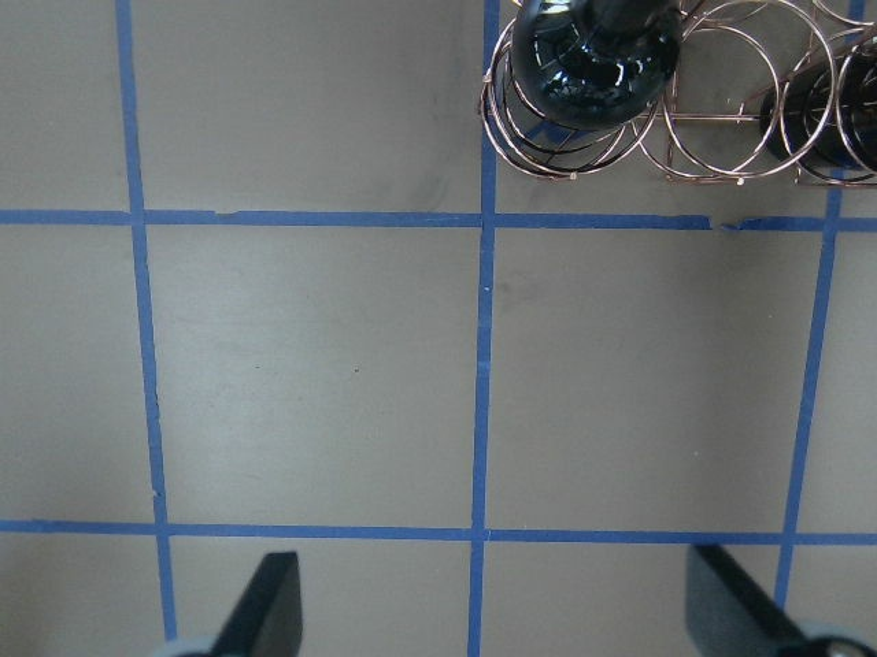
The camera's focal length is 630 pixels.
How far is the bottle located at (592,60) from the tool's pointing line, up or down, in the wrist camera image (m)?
0.156 m up.
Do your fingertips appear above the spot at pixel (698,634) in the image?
Yep.
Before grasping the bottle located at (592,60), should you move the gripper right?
Yep.
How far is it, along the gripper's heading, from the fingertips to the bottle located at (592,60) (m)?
0.104 m.
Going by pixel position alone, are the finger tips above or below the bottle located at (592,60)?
Below.
